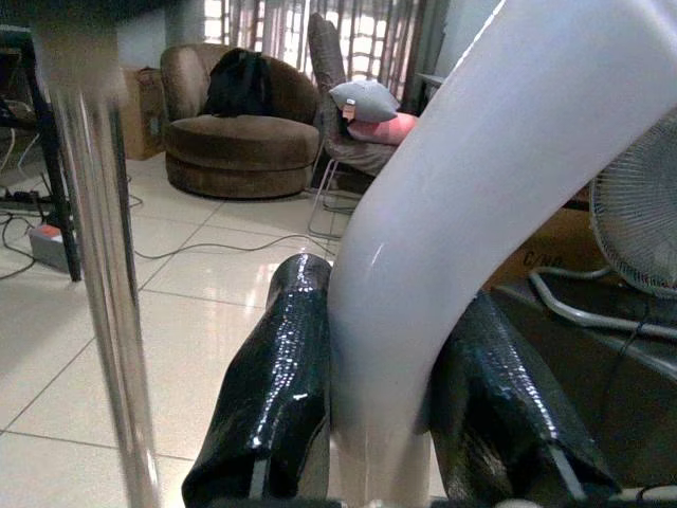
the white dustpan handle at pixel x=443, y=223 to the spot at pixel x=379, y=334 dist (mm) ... 19
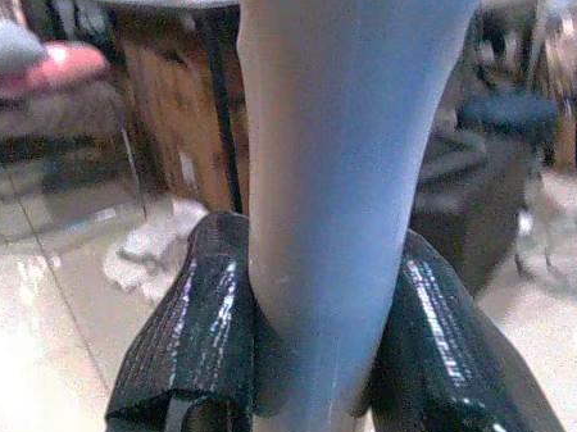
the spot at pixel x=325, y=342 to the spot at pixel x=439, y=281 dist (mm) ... 18
